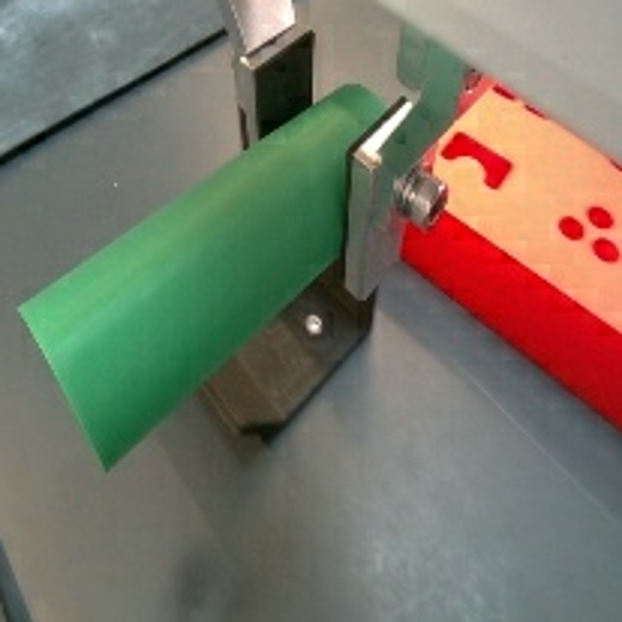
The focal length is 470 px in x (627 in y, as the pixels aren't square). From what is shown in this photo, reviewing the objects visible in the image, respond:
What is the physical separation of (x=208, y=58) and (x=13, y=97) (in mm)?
170

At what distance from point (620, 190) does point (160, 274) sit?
11.46 inches

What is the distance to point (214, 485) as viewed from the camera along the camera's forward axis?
25.5cm

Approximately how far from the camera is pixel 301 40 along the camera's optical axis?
146 mm

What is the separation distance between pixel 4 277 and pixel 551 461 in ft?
1.190

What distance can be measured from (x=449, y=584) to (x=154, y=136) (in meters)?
0.333

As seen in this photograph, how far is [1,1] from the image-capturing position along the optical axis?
0.373 m

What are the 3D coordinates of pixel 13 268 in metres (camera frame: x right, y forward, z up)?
(-0.211, 0.326, 0.022)

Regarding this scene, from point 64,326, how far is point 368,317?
209 mm

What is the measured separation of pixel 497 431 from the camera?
27.0 centimetres

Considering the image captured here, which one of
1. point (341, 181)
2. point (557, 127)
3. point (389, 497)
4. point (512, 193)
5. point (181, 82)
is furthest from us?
point (181, 82)

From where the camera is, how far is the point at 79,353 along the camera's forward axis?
10.2 cm

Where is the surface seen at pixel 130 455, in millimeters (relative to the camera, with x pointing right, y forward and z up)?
(-102, 262, -61)

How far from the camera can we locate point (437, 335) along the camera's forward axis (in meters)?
0.300

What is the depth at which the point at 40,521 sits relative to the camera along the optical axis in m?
0.245

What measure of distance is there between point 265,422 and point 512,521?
135 mm

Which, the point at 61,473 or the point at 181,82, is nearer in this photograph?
the point at 61,473

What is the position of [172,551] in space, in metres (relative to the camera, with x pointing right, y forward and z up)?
(-0.071, 0.239, -0.093)

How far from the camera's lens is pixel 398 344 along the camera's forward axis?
297mm

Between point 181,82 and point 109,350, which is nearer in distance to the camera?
point 109,350

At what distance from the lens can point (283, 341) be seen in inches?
11.40

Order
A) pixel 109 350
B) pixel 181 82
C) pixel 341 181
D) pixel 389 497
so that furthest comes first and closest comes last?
pixel 181 82 → pixel 389 497 → pixel 341 181 → pixel 109 350

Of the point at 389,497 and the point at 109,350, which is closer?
the point at 109,350
